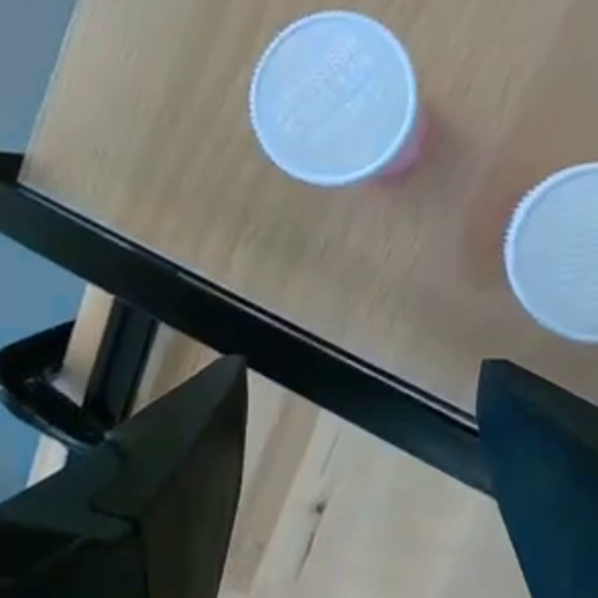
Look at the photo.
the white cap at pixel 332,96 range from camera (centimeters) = 9.9
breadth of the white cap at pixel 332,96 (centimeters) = 2.5
